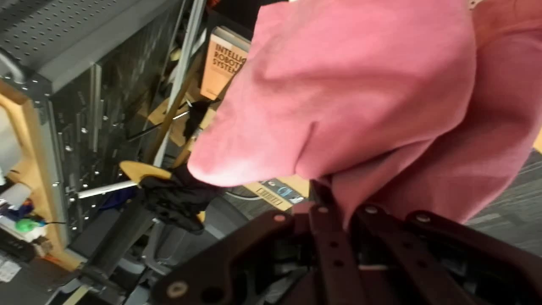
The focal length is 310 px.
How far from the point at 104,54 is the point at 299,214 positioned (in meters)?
1.003

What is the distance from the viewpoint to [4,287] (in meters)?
1.890

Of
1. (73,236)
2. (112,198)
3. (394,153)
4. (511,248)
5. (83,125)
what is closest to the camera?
(511,248)

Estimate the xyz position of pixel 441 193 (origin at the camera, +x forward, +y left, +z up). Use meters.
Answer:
(0.147, -0.080, -0.019)

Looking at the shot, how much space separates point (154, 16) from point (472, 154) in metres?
1.190

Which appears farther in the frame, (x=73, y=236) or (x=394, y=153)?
(x=73, y=236)

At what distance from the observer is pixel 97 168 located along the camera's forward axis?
5.278ft

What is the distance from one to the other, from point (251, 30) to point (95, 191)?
1.252 m

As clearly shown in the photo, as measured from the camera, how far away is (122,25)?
96.8 centimetres

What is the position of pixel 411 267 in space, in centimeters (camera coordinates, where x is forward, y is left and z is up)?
(8.7, -3.9, -3.2)

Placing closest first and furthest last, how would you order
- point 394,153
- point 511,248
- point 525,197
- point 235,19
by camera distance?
1. point 511,248
2. point 394,153
3. point 235,19
4. point 525,197

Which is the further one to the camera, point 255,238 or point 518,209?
point 518,209

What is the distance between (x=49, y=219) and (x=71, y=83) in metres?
0.895

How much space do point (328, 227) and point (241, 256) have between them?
0.033 meters

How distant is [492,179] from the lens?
5.79 inches

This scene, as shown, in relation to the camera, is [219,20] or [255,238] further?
[219,20]

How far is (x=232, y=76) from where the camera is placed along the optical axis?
0.966 m

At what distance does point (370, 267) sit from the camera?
0.319 feet

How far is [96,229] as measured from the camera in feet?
6.795

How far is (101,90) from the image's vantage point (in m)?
1.084

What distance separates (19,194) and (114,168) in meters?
0.828

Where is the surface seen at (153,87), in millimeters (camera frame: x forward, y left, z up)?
(1722, 656, 371)

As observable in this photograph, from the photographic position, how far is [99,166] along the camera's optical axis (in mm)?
1623
